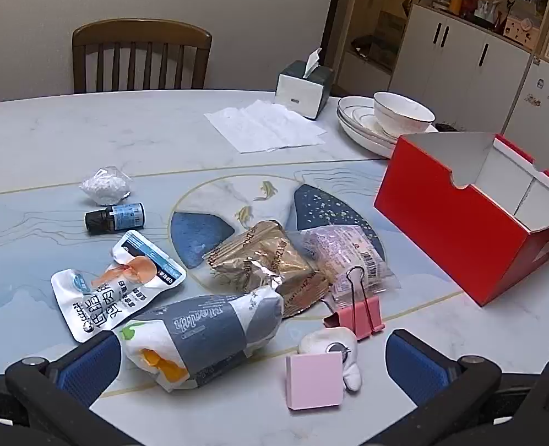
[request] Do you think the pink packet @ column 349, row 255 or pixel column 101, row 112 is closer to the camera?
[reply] The pink packet @ column 349, row 255
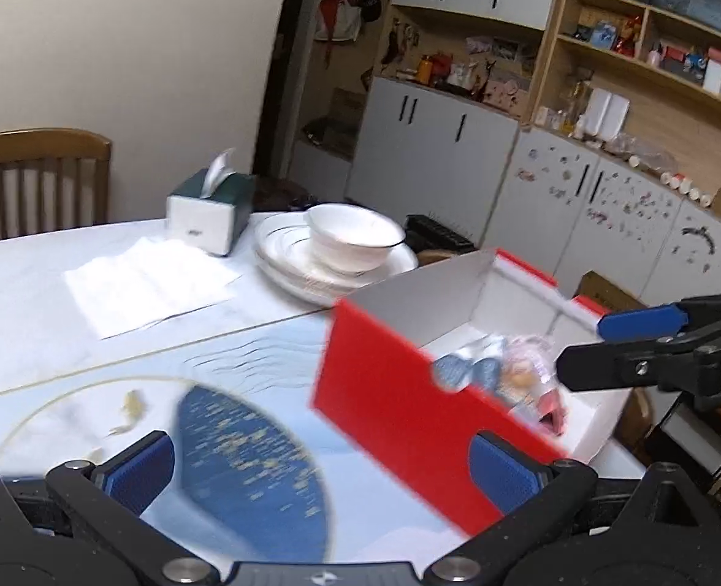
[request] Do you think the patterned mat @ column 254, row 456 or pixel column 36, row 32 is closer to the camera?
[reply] The patterned mat @ column 254, row 456
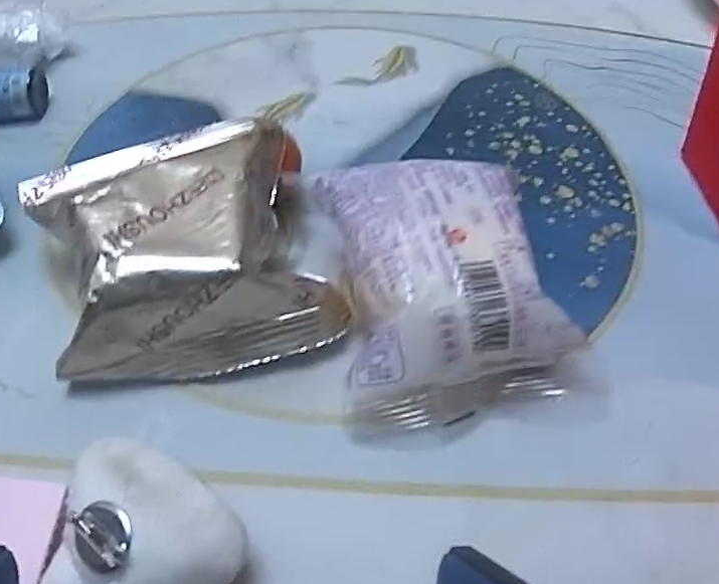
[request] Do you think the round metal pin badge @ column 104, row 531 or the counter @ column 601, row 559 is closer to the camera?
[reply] The round metal pin badge
